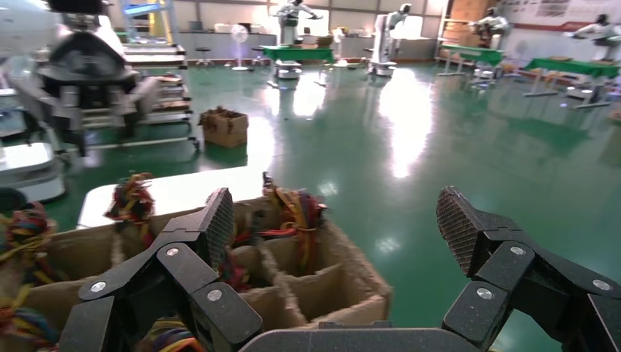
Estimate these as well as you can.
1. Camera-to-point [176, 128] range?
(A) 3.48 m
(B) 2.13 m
A
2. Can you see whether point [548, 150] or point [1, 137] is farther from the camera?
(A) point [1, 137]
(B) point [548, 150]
B
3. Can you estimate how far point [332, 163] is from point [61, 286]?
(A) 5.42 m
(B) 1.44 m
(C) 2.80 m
C
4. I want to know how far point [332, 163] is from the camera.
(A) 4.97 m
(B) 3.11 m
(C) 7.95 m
B
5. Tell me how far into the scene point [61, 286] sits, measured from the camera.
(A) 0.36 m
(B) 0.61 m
A
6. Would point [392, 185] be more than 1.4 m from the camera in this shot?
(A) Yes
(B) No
A
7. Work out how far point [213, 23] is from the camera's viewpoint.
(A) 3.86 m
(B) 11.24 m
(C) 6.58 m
C
